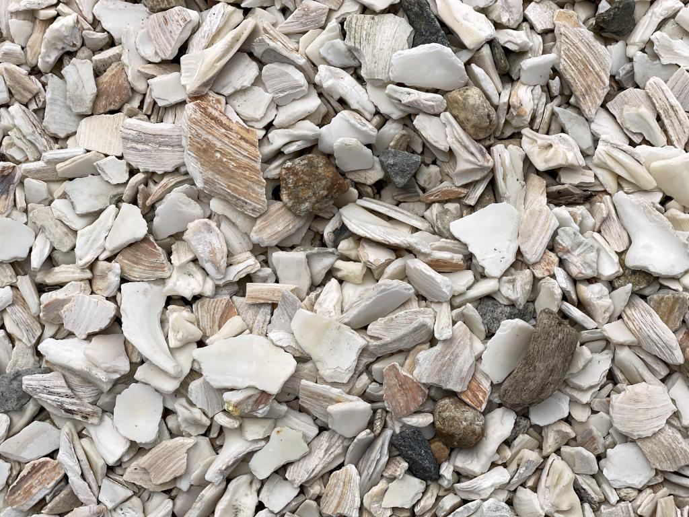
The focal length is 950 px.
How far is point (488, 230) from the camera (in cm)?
30.9
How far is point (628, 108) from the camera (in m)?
0.321
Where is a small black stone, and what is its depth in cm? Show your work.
Pixel: (502, 313)
Edge pixels: (480, 314), (535, 312)
Apparent span = √((535 − 480)² + (314 − 312)²) = 55 px
Physical span ≈ 1.8 cm
Depth = focal length × physical span ÷ apparent span = 950 × 1.8 ÷ 55 = 31.1 cm
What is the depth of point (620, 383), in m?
0.309
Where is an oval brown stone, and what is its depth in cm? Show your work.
Pixel: (457, 423)
Edge pixels: (435, 404), (478, 441)
Apparent span = √((478 − 435)² + (441 − 404)²) = 57 px
Physical span ≈ 1.8 cm
Depth = focal length × physical span ÷ apparent span = 950 × 1.8 ÷ 57 = 30.0 cm
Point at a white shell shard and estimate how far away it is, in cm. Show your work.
Pixel: (245, 363)
Edge pixels: (194, 357), (294, 368)
Apparent span = √((294 − 194)² + (368 − 357)²) = 101 px
Physical span ≈ 3.2 cm
Depth = focal length × physical span ÷ apparent span = 950 × 3.2 ÷ 101 = 30.1 cm
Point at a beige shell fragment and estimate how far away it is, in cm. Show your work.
Pixel: (223, 158)
Edge pixels: (189, 104), (259, 214)
Apparent span = √((259 − 189)² + (214 − 104)²) = 130 px
Physical span ≈ 4.3 cm
Depth = focal length × physical span ÷ apparent span = 950 × 4.3 ÷ 130 = 31.4 cm
